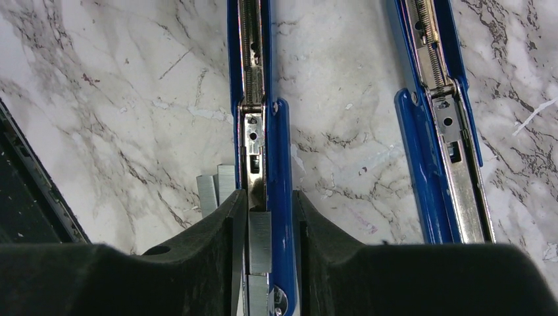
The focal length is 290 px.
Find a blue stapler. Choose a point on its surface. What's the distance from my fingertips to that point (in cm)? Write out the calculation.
Where the fingertips would meet: pixel (270, 195), depth ≈ 14.9 cm
Blue stapler: pixel (435, 114), depth ≈ 14.0 cm
Ahead = object depth - fingertip depth = 14.0 - 14.9 = -0.9 cm
Right of the fingertips ≈ 8.2 cm
Down from the fingertips ≈ -4.1 cm
Straight-line distance = sqrt(ahead^2 + right^2 + down^2) = sqrt((-0.9)^2 + 8.2^2 + (-4.1)^2) = 9.2 cm
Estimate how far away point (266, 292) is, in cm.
16.6
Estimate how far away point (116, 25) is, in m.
0.193
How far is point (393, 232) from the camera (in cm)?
17.8
